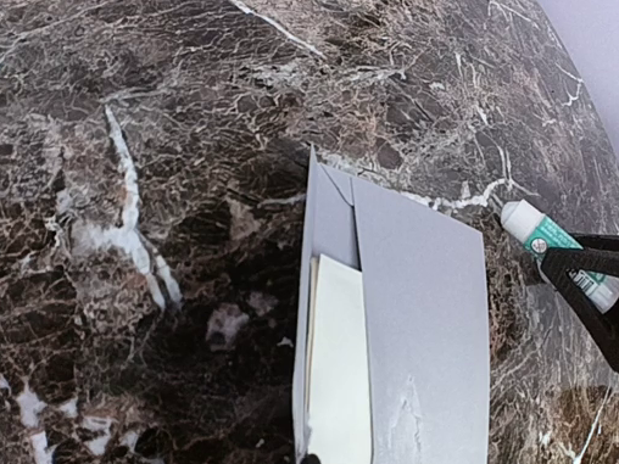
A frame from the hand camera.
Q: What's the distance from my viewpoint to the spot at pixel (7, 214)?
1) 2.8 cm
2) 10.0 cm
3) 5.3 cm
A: 2
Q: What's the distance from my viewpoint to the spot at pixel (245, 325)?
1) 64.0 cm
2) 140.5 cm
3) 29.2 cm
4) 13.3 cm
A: 4
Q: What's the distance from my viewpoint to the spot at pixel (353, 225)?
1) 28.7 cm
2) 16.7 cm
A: 2
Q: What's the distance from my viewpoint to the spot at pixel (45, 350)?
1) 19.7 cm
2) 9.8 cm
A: 2
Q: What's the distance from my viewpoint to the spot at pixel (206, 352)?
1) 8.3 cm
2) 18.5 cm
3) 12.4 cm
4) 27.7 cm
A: 3
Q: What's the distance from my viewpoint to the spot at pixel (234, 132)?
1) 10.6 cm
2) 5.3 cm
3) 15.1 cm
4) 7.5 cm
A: 3
